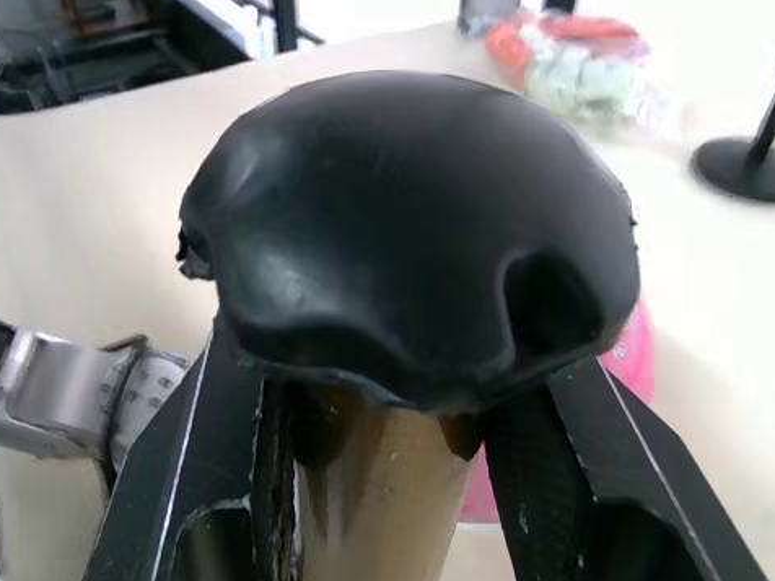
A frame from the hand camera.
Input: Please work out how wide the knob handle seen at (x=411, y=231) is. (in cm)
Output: ~4.7 centimetres
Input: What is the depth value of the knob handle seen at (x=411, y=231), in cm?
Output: ~5.7 centimetres
